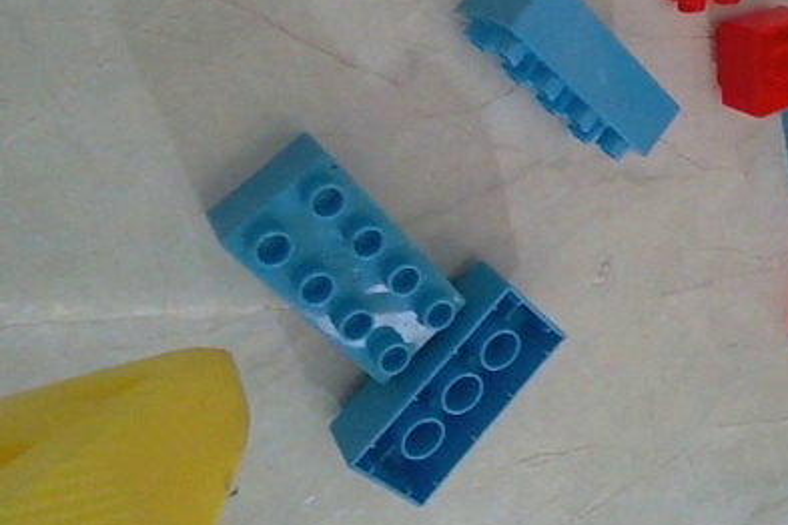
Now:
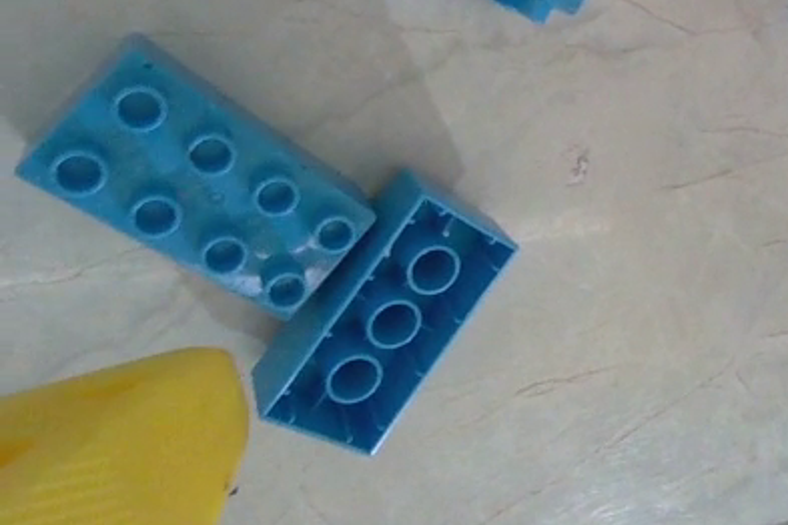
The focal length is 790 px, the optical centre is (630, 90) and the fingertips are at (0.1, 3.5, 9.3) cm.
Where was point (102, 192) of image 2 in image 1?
[283, 266]
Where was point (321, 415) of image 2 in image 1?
[390, 468]
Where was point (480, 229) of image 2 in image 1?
[541, 318]
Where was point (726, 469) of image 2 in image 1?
out of view
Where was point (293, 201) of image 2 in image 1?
[416, 285]
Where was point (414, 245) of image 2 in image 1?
[489, 328]
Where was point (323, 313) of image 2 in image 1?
[411, 380]
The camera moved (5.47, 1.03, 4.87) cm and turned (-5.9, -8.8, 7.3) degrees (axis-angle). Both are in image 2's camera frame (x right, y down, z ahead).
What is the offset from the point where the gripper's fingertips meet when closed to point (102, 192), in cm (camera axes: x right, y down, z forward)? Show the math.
In image 1: (283, 266)
Lens distortion: small
Corrected for the turn = (283, 266) rotated by (5.9, 8.8, -7.3) degrees = (442, 208)
Shift in x = 442 - 102 = 340 px
Pixels from centre = 442 - 630 = -188 px
Depth = (focal length · move right - pixels from centre · move ahead) / shift = (790 · 5.47 - (-188) · 4.87) / 340 = (4321.3 - (-915.56)) / 340 = 5236.86 / 340 = 15.4 cm
Right of the camera = (x - centre x) · depth / focal length = (102 - 630) · 15.4 / 790 = -10.3 cm
Down from the camera = (y - centre y) · depth / focal length = (192 - 90) · 15.4 / 790 = 2.0 cm
Offset = (right, down, depth) - fingertips = (-10.3, 2.0, 15.4) - (0.1, 3.5, 9.3) = (-10.4, -1.5, 6.1) cm
Between the fingers? no
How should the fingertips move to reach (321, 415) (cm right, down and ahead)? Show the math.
In image 1: (390, 468)
Lens distortion: small
Corrected for the turn = (390, 468) rotated by (5.9, 8.8, -7.3) degrees = (566, 381)
Shift in x = 566 - 321 = 245 px
Pixels from centre = 566 - 630 = -64 px
Depth = (focal length · move right - pixels from centre · move ahead) / shift = (790 · 5.47 - (-64) · 4.87) / 245 = (4321.3 - (-311.68)) / 245 = 4632.98 / 245 = 18.9 cm
Right of the camera ≈ -7.5 cm
Down from the camera ≈ 7.9 cm
Offset = (right, down, depth) - fingertips = (-7.5, 7.9, 18.9) - (0.1, 3.5, 9.3) = (-7.6, 4.4, 9.6) cm
Between the fingers? no
